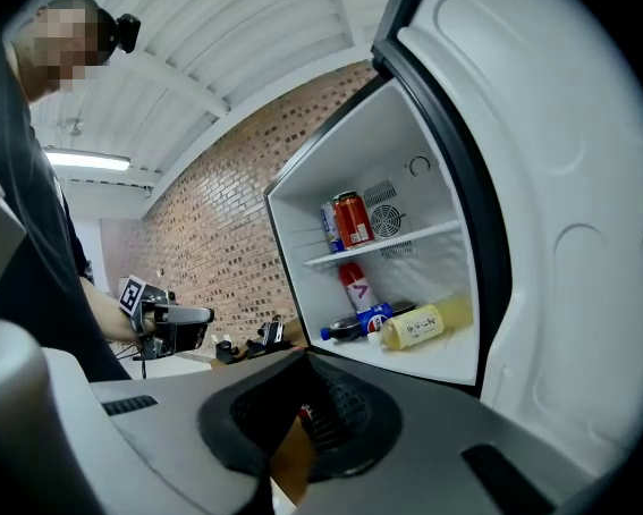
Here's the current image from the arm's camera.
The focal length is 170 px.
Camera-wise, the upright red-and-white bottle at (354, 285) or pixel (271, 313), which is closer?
Looks like the upright red-and-white bottle at (354, 285).
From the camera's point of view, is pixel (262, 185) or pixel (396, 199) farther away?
Farther: pixel (262, 185)
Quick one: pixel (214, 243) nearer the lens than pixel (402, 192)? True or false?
false
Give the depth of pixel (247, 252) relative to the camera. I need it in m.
Roughly 1.47m from the viewpoint.
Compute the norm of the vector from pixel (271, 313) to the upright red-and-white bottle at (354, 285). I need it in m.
I get 1.23m.
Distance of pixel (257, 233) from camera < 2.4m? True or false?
true
